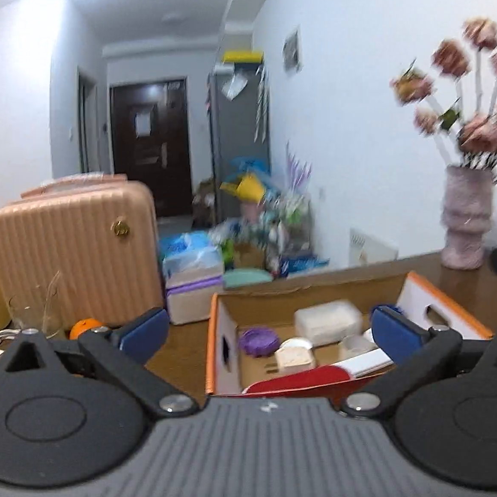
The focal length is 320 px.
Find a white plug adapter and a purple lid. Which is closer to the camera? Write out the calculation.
White plug adapter: at (294, 359), depth ~ 37.2 cm
Purple lid: at (259, 340), depth ~ 43.8 cm
Depths: 37.2 < 43.8
Answer: white plug adapter
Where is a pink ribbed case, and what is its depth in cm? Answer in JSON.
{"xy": [76, 254], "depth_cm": 43.2}
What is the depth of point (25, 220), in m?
0.391
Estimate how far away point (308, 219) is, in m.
2.246
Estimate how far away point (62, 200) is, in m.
0.417
